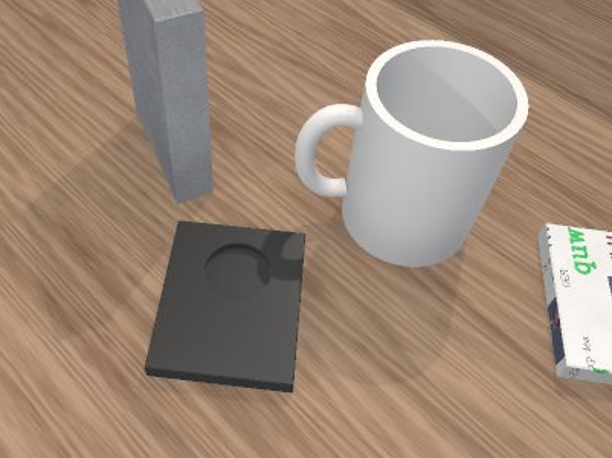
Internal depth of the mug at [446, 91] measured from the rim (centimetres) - 8.4 cm
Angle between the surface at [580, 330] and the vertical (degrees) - 90 deg
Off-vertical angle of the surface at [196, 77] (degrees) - 0 deg
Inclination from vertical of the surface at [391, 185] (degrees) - 0 deg
